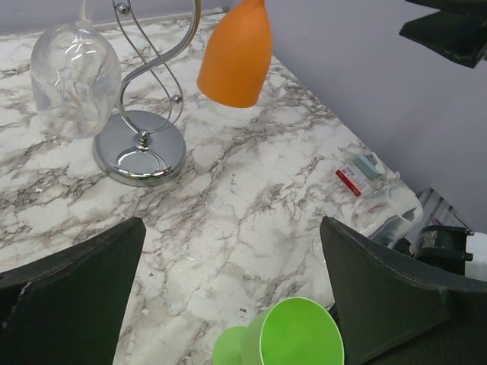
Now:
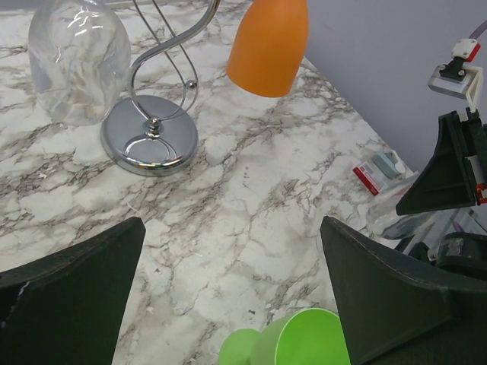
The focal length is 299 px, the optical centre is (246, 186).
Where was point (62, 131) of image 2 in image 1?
[56, 148]
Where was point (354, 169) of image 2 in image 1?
[337, 172]
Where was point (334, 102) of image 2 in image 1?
[315, 109]
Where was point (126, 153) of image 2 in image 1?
[118, 165]
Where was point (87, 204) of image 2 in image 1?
[82, 214]
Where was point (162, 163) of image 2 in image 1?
[152, 174]
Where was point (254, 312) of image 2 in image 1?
[245, 310]
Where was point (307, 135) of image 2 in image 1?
[290, 142]
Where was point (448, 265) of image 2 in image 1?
[424, 256]
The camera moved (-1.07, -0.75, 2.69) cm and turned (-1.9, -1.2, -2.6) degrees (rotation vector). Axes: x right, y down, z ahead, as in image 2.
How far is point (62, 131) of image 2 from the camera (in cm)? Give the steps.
Match in image 1: (56, 148)
Lens distortion: small
With the camera's turn undone = (56, 148) rotated by (1.9, 1.2, 2.6) degrees = (66, 130)
Parallax in x = 66 - 62 = 4 px, too small to triangulate
Estimated depth: about 42.7 cm
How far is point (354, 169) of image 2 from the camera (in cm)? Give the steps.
Match in image 1: (337, 172)
Lens distortion: small
With the camera's turn undone = (337, 172) rotated by (1.9, 1.2, 2.6) degrees = (345, 166)
Parallax in x = 345 - 354 = -9 px, too small to triangulate
Estimated depth: about 61.1 cm
